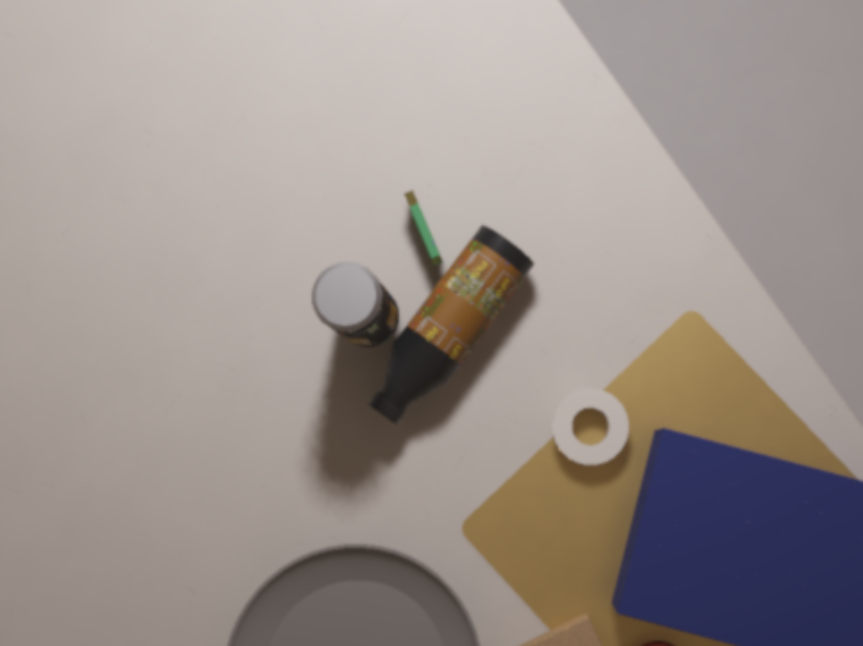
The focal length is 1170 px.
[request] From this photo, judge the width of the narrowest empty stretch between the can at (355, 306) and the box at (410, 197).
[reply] Approx. 4.5 centimeters
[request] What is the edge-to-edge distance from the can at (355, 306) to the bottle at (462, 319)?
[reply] Approx. 0.8 centimeters
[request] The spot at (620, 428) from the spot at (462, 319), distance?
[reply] Approx. 16.1 centimeters
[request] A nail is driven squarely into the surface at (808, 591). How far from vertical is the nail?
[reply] Approx. 0°
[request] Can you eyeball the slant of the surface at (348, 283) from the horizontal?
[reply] Approx. 0°
